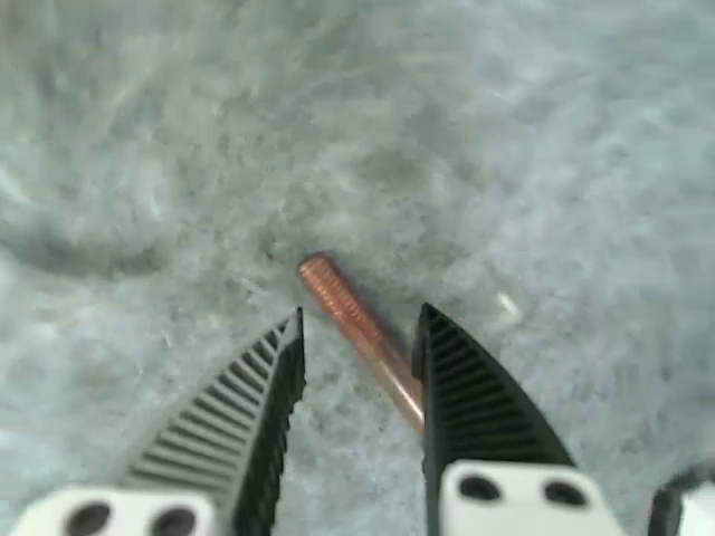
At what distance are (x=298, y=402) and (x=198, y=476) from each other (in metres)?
0.061

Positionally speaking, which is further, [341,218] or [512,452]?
[341,218]

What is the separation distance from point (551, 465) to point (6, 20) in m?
0.154

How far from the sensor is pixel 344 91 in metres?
0.131

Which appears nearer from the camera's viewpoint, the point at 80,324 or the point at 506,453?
the point at 506,453

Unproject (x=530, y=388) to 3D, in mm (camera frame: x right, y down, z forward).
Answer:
(50, 34, 146)

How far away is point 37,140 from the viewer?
0.124m

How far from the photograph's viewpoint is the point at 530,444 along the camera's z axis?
0.269ft

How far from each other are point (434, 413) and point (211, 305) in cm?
7.0

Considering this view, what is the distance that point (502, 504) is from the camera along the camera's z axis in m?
0.069

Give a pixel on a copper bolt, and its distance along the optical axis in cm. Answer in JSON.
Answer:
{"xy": [336, 295], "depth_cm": 13.4}

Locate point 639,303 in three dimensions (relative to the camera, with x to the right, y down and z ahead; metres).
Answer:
(0.081, 0.010, 0.146)

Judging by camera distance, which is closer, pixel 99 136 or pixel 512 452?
pixel 512 452

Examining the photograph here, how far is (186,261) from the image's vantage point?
13.1cm

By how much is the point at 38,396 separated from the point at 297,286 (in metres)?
0.072

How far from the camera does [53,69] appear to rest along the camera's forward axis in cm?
12.3

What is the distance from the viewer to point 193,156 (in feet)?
0.423

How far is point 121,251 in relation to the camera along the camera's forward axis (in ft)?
0.423
